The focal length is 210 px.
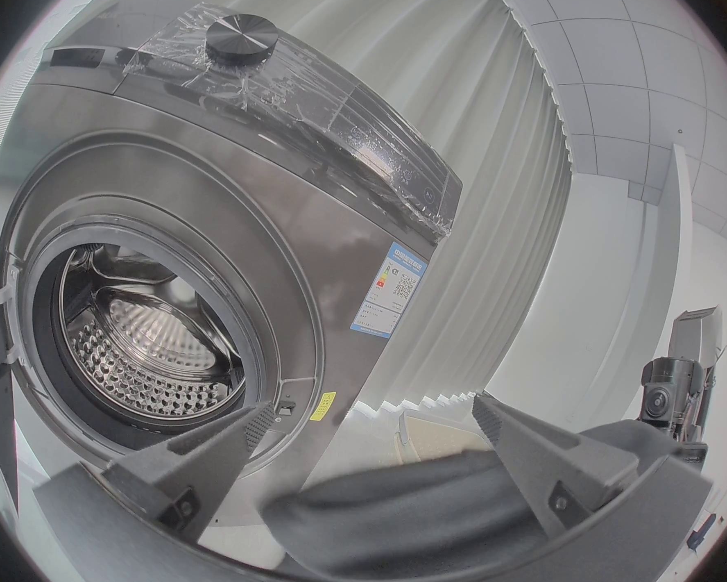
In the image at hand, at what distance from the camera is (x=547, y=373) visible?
1.60 meters

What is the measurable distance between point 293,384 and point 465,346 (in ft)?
4.62

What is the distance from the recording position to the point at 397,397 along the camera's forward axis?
1167mm

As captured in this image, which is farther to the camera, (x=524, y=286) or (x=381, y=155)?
(x=524, y=286)

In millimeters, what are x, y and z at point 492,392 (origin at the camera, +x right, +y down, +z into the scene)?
(1400, 1099, 1948)

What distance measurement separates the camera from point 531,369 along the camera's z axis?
1.73 meters

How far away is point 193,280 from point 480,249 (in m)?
1.19

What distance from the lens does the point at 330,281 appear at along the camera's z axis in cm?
21.1

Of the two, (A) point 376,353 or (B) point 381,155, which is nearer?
(B) point 381,155

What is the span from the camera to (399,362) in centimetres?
101.2

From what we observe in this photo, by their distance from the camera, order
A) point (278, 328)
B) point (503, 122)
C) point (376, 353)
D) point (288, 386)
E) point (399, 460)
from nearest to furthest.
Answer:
point (278, 328), point (288, 386), point (376, 353), point (399, 460), point (503, 122)

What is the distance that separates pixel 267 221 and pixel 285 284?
2.37 inches

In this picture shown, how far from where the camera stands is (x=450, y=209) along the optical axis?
0.813ft

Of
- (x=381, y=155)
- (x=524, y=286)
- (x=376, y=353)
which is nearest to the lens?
(x=381, y=155)

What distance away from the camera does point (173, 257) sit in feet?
0.46

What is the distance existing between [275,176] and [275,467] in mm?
397

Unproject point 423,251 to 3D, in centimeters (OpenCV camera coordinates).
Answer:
(7.4, -4.9, 25.6)

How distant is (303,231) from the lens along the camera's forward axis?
0.600 ft

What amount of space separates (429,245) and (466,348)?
53.72 inches

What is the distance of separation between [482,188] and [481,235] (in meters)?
0.24

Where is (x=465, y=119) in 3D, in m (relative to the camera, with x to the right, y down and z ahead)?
(0.469, -0.806, 0.767)

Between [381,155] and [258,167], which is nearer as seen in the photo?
[258,167]

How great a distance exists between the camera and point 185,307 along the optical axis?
1.275 ft
